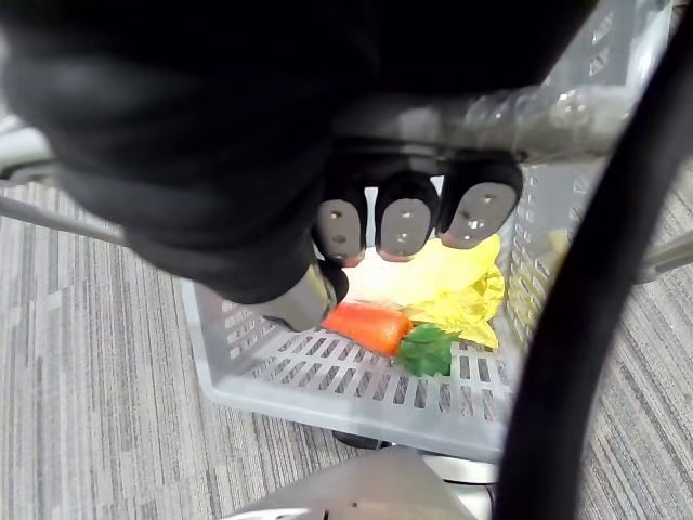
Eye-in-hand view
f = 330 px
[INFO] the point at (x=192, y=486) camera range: 0.625 metres
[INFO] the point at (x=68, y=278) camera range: 0.817 metres
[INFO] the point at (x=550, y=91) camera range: 0.067 metres
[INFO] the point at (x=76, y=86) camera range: 0.043 metres
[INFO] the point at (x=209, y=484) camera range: 0.621 metres
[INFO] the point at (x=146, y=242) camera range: 0.065 metres
